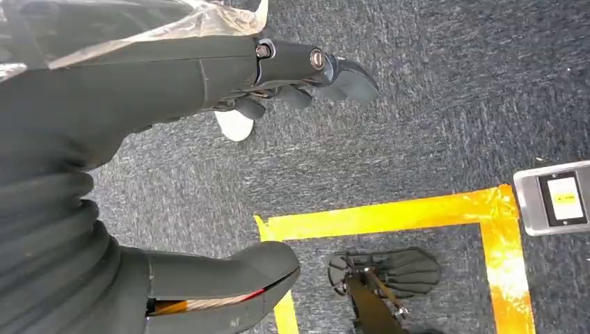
Q1. Say whether the surface at [314, 20] sits closer to the lens than the surface at [168, 158] does.
(1) No
(2) Yes
A1. 2

Q2. Next, the distance between the surface at [351, 217] and the surface at [361, 317].
(1) 13.5 centimeters
(2) 27.3 centimeters
A2. 2

Q3. Based on this photo, what's the distance between the surface at [219, 232] and the surface at [314, 20]?
(1) 59.3 centimeters
(2) 20.8 centimeters
(3) 35.1 centimeters
A3. 1

Q4. distance from camera to the surface at [361, 317]?
(1) 26.4 centimeters
(2) 64.1 centimeters
(3) 17.0 centimeters
(4) 41.2 centimeters
A4. 4

Q5. At what distance from the camera does the surface at [434, 74] appear?
(1) 124.0 centimeters
(2) 268.1 centimeters
(3) 57.4 centimeters
A5. 3

Q6. What is the true 3D distance from the surface at [168, 158] to the surface at [279, 16]?
(1) 154.3 centimeters
(2) 88.8 centimeters
(3) 29.4 centimeters
(4) 51.1 centimeters
A6. 4

Q7. ok so the surface at [219, 232] and the surface at [351, 217], which one is further away from the camera in this shot
(1) the surface at [351, 217]
(2) the surface at [219, 232]
A7. 2

